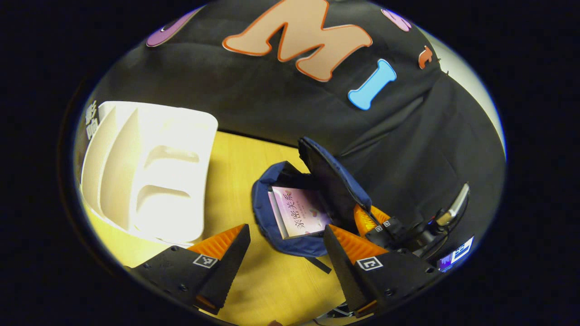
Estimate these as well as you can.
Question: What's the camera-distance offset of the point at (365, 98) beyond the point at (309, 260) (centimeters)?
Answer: 13.5

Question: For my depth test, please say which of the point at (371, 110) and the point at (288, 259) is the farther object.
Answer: point at (371, 110)

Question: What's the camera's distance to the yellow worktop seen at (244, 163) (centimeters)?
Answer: 45.9

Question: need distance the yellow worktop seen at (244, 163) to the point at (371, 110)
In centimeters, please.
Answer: 57.5

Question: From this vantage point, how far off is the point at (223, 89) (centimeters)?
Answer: 32.2

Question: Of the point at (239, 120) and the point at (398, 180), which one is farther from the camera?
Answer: point at (398, 180)

